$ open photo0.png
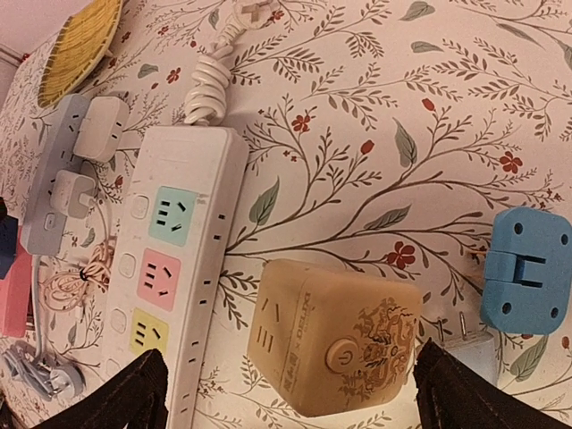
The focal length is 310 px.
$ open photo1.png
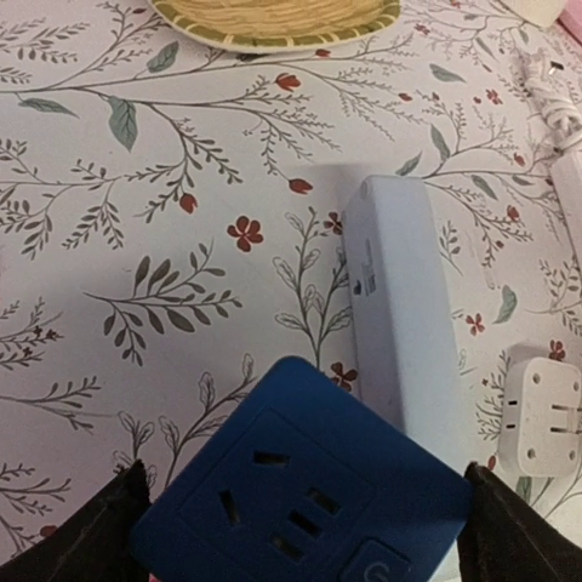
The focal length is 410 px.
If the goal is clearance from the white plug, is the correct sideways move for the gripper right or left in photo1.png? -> Left
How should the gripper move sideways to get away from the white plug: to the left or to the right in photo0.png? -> Right
